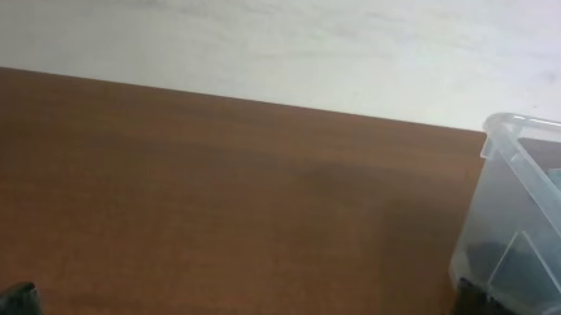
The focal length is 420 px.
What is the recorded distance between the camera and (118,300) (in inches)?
11.37

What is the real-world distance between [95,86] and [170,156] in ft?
0.729

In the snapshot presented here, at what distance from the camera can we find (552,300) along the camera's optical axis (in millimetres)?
233

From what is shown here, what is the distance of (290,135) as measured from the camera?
1.813 ft

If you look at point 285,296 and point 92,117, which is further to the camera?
point 92,117

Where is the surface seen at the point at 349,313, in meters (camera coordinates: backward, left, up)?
(-0.317, -0.051, -0.116)

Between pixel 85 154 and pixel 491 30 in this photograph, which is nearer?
pixel 85 154

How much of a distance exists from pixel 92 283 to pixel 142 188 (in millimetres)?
123

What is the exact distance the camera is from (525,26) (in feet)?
1.920

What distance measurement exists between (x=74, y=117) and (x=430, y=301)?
437 millimetres

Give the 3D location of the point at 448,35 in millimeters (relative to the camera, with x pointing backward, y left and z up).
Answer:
(-591, -229, 167)

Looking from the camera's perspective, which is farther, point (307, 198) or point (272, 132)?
point (272, 132)

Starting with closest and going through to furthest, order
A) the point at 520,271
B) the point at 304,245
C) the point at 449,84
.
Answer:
the point at 520,271
the point at 304,245
the point at 449,84

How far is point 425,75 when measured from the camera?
620mm

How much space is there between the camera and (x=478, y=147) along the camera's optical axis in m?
0.612

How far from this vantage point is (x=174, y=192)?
1.333ft

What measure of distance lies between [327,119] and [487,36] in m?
0.242

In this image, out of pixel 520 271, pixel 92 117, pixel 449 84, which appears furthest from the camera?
pixel 449 84

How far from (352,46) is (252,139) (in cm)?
20.3

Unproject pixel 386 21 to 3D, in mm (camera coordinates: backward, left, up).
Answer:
(-581, -142, 185)

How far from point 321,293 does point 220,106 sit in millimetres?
342

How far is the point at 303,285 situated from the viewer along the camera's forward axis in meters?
0.332

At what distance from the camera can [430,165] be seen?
0.542 metres
